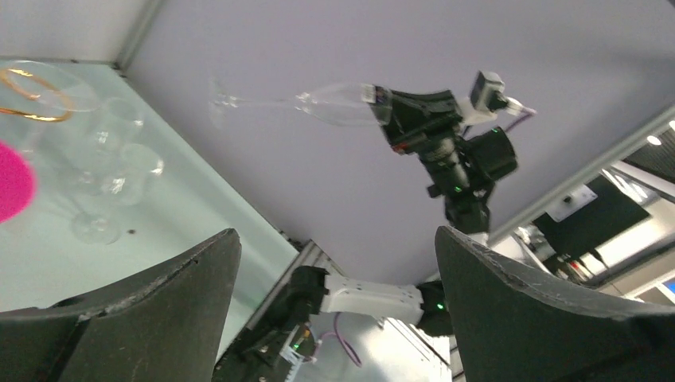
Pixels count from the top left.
Operator: The pink bowl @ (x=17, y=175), left of the hand or right of it?
Robot: left
Operator: How far past the fingertips, in the pointing direction, is the pink bowl?
Robot: 5.5 centimeters
